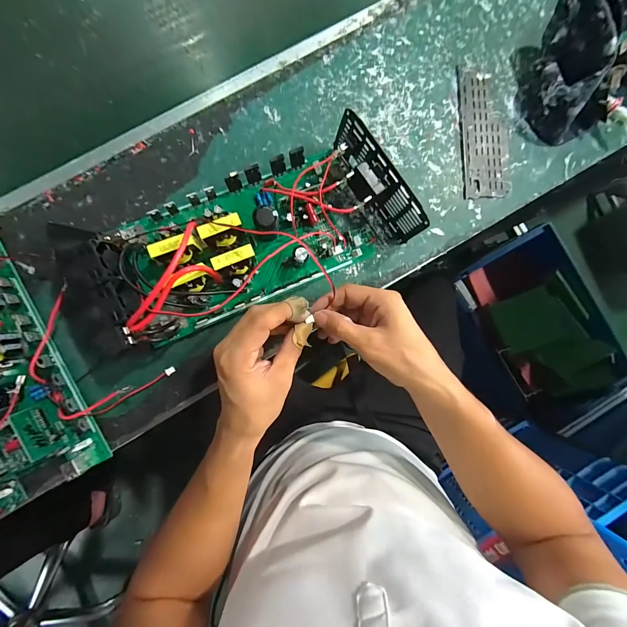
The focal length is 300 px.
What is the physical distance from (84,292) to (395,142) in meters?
0.359

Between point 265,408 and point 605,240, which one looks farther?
point 605,240

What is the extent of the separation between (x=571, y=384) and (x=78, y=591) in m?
1.714

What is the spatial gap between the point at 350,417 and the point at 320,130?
0.403m

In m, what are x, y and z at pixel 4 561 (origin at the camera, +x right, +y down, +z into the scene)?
(-0.751, 0.603, 0.721)

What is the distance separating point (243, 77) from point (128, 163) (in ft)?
0.522

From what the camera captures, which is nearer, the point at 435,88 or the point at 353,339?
the point at 353,339

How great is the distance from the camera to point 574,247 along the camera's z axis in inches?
44.43

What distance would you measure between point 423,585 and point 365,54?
50.5 cm

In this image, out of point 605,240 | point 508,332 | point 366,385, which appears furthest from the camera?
point 605,240

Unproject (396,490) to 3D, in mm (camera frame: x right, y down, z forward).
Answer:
(92, 195, 328)

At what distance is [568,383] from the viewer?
88.9 centimetres

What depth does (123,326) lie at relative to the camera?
0.266 meters

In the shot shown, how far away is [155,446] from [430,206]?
1161 millimetres

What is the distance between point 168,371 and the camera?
318 mm

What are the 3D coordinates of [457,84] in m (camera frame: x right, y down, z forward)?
(0.167, -0.267, 0.345)

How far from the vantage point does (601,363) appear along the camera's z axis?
2.804 feet

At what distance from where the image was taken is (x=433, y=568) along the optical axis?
220mm

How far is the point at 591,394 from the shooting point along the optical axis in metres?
0.878

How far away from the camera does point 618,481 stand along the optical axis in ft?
1.724

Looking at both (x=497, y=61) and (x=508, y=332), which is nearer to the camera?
(x=497, y=61)

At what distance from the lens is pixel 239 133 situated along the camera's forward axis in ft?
1.081

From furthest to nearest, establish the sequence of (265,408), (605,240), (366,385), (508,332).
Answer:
(605,240) > (508,332) > (366,385) > (265,408)
